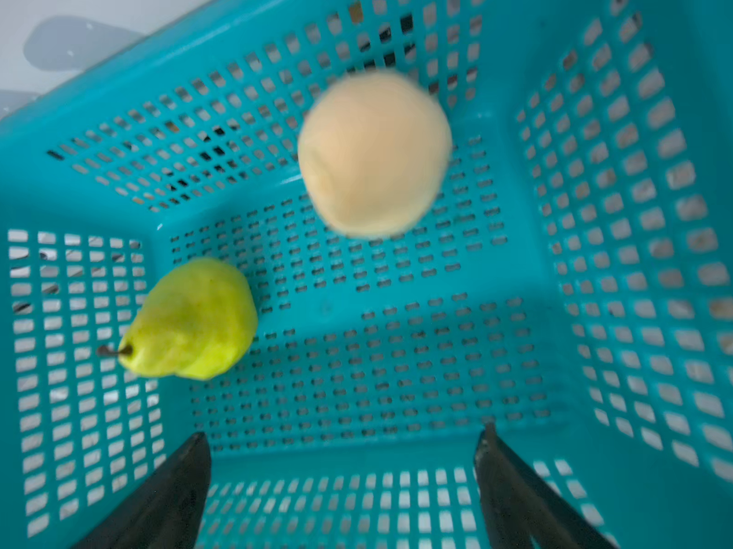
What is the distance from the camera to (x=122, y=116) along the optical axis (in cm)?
15.4

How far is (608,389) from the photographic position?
0.545 ft

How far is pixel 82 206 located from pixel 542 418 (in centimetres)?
32.1

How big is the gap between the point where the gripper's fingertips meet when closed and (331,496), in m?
0.115

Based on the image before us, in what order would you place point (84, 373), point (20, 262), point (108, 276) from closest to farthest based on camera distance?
point (20, 262), point (84, 373), point (108, 276)

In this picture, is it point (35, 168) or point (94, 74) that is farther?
point (35, 168)

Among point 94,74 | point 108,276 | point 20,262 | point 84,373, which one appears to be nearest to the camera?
point 94,74

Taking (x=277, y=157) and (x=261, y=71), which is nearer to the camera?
(x=261, y=71)

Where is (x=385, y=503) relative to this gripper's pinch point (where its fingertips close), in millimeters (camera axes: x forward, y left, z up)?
(78, -17, -69)

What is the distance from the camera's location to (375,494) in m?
0.178

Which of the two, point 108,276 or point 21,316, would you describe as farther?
point 108,276

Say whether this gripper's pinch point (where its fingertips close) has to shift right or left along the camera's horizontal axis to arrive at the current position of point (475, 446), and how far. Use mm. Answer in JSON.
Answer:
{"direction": "right", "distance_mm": 71}

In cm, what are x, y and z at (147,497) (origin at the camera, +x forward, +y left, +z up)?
(6.5, 4.9, -4.6)

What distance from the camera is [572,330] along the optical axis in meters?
0.181

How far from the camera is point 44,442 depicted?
0.524ft

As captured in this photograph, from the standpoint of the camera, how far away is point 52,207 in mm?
181

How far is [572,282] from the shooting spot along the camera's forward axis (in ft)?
0.576

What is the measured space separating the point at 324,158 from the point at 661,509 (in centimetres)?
20.2

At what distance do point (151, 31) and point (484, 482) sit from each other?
0.227 meters

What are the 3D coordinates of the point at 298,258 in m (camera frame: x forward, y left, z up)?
(0.223, 0.051, 0.011)

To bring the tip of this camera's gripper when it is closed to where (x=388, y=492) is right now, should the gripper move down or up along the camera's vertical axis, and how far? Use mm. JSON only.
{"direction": "down", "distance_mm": 66}

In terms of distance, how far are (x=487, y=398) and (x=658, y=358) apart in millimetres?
84

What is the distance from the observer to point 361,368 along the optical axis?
210 mm

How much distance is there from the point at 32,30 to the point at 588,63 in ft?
0.818

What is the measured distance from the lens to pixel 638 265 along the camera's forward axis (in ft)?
0.445

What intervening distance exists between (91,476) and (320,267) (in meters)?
0.186

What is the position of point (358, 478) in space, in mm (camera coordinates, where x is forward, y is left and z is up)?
(189, 6, -116)
